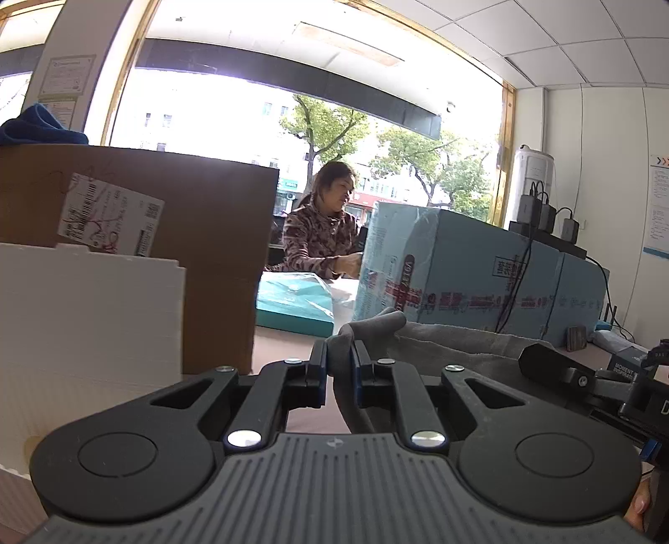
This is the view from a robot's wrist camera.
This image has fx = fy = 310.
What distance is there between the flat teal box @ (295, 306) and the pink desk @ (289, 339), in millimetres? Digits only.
108
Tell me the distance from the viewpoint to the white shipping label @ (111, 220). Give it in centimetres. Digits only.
29.5
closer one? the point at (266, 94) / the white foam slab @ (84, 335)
white foam slab @ (84, 335)
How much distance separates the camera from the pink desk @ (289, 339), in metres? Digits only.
0.583
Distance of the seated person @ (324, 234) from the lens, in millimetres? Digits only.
1385
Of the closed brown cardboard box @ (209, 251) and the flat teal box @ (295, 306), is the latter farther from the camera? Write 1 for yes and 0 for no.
1
